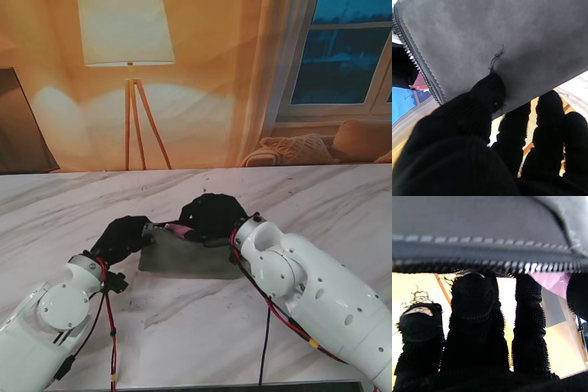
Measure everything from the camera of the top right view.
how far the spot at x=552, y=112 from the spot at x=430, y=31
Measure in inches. 4.9
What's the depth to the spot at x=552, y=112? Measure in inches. 4.7
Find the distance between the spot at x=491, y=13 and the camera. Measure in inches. 4.9
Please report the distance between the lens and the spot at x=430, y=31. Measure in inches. 5.1
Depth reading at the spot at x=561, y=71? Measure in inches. 4.5
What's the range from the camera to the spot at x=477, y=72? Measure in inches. 5.1
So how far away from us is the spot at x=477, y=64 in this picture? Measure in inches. 5.1
